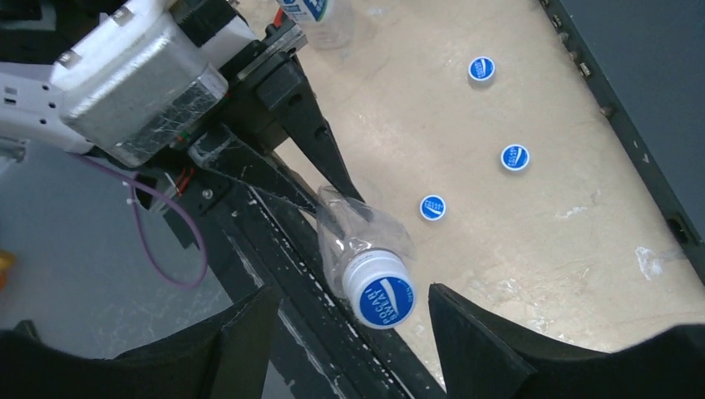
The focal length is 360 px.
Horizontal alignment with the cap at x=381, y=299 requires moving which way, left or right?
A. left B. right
B.
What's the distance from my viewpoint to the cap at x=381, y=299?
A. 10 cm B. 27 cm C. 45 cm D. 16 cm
D.
